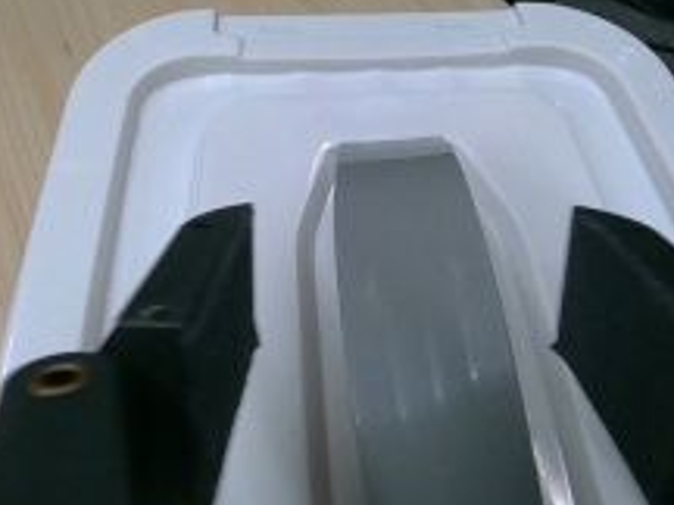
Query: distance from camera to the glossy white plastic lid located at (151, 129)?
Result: I'd estimate 7.0 inches.
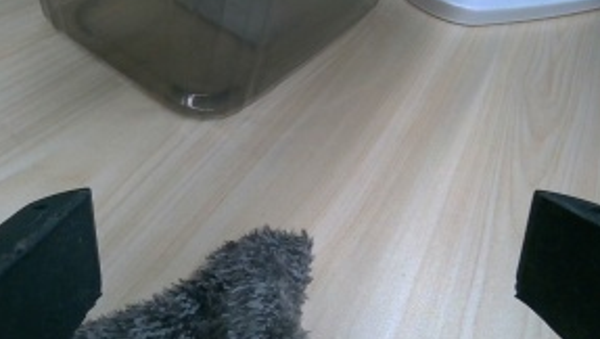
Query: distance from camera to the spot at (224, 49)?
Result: I'd estimate 7.3 inches.
